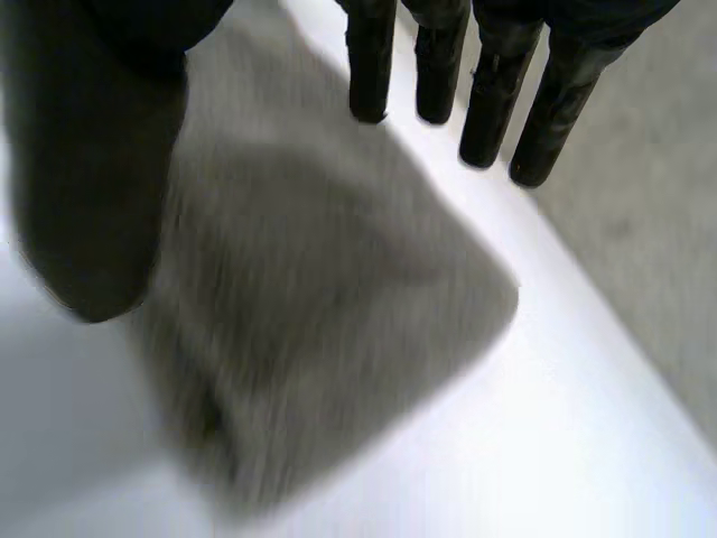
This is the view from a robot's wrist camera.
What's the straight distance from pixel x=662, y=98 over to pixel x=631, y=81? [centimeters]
4.3
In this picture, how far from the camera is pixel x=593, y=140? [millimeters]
592
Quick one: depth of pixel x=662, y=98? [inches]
21.3
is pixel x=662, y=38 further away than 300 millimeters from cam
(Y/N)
Y
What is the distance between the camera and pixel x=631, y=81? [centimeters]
55.5
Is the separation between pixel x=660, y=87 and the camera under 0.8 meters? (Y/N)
Y
